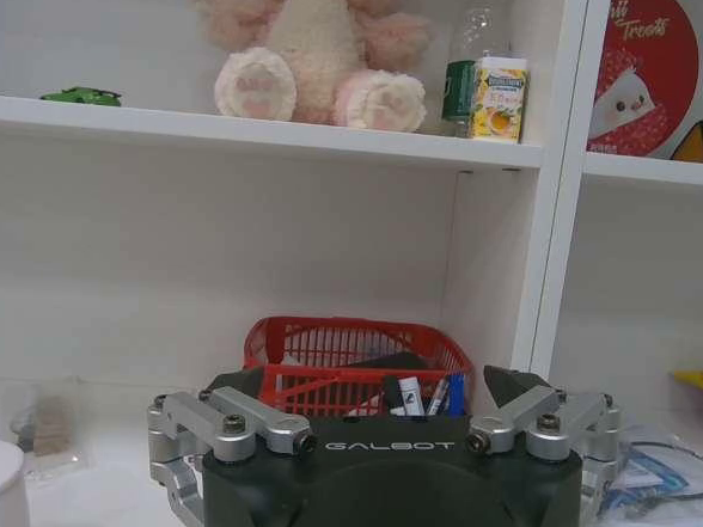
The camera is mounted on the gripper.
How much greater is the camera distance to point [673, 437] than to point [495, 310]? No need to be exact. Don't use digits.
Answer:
Sixteen centimetres
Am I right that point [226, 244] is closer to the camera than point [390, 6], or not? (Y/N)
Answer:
N
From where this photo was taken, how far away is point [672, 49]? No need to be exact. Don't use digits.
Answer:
Fifty-five centimetres
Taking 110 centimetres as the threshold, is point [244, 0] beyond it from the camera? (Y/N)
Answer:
N
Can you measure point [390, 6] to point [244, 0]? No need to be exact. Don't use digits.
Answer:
Sixteen centimetres
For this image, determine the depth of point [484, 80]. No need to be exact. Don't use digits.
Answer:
Forty-three centimetres
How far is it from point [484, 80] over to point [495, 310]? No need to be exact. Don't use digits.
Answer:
Twenty-two centimetres
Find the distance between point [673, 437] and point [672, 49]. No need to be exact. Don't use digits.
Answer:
Fifty centimetres
